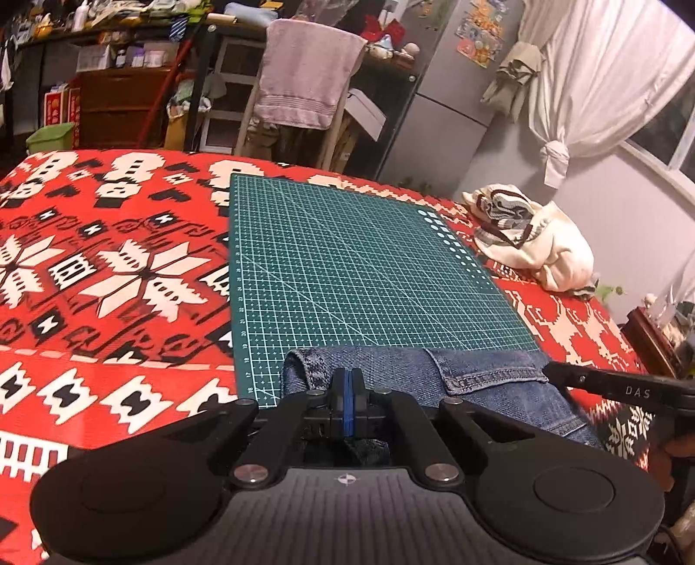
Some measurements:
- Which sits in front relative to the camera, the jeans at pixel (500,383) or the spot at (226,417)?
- the spot at (226,417)
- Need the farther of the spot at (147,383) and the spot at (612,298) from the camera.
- the spot at (612,298)
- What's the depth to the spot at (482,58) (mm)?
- approximately 1148 millimeters
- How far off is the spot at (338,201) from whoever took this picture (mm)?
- approximately 379 millimeters
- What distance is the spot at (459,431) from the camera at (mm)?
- approximately 77 millimeters
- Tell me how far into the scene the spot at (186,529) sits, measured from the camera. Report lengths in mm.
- approximately 40 millimeters
